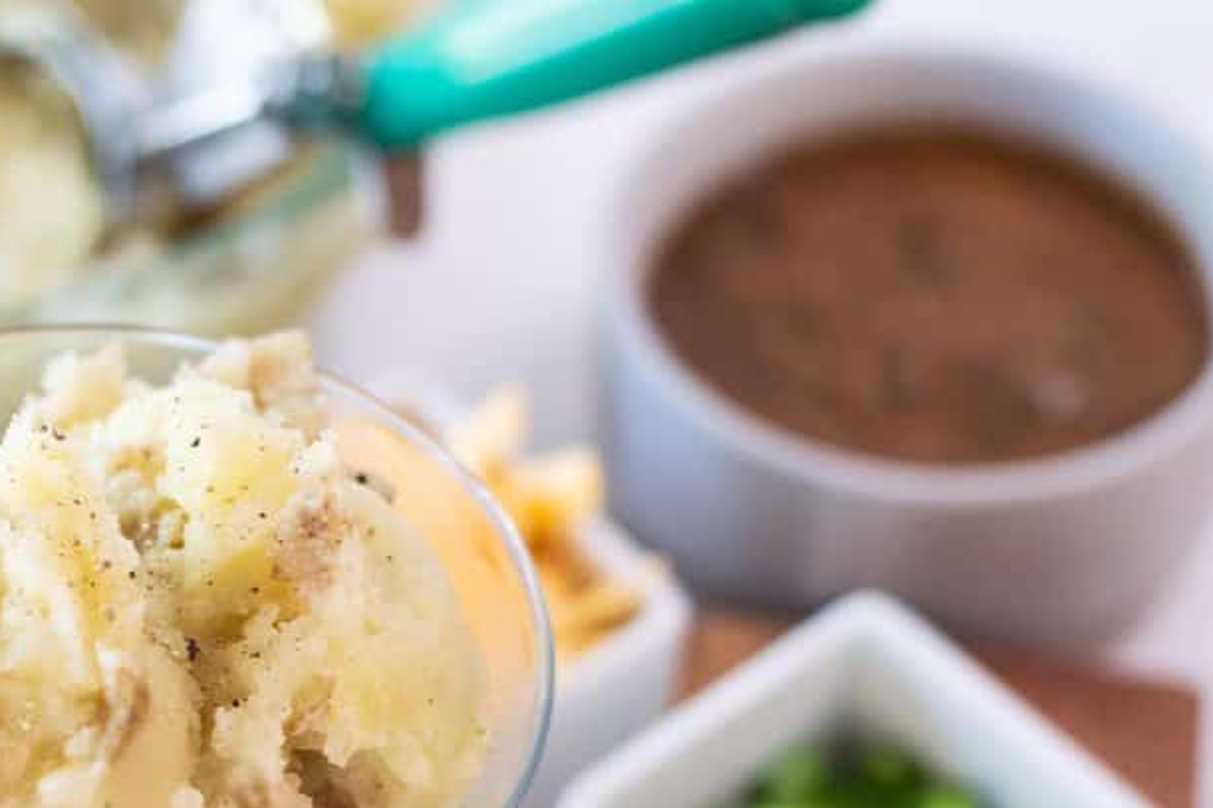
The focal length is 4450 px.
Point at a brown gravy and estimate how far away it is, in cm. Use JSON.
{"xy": [936, 298], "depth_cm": 75.1}
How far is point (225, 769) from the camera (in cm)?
49.4
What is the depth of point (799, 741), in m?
0.68
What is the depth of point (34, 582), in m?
0.49
